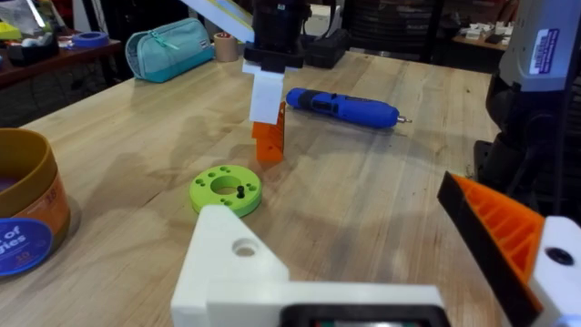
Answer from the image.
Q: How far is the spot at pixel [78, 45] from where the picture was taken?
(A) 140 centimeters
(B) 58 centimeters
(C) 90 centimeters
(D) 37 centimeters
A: (A)
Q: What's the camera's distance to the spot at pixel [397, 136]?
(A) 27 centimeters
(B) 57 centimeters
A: (B)
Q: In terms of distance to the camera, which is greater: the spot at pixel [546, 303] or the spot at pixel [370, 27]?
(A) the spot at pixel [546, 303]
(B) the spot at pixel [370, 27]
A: (B)
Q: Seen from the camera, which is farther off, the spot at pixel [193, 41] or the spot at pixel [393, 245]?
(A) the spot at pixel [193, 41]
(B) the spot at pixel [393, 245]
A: (A)
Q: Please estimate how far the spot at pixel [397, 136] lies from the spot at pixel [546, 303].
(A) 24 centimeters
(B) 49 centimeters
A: (B)
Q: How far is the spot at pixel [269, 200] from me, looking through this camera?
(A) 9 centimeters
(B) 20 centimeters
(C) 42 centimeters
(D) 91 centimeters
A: (C)
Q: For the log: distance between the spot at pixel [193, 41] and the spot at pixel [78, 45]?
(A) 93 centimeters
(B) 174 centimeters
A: (A)
